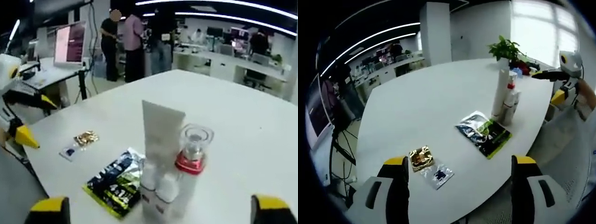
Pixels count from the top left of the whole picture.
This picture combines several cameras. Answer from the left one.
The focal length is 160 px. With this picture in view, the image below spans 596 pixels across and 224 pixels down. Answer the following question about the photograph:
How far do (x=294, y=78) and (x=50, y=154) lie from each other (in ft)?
9.403

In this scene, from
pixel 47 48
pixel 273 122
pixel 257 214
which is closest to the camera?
pixel 257 214

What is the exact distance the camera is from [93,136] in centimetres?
44.7

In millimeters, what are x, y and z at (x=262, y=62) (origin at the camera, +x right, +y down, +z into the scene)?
(2345, -1106, 2635)

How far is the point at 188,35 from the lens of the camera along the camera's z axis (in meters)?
4.577

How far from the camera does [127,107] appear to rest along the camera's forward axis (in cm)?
62.0

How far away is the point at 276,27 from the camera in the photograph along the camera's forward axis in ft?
9.916

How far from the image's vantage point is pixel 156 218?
220mm

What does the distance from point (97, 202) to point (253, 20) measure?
5.202 metres

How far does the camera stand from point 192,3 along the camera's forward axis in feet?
12.937

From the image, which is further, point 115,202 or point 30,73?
point 30,73

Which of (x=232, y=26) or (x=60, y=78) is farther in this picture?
(x=232, y=26)

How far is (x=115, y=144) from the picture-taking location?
1.365 feet

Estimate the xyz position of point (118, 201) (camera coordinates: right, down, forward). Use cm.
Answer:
(-6.0, 16.2, 25.8)

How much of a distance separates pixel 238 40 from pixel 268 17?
133.6 centimetres

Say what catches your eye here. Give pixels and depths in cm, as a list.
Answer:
- white table [261,143]: 40.2 cm
- tall white tube [160,136]: 20.0 cm

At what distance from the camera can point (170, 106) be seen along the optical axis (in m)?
0.626

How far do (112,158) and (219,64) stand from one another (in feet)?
7.404
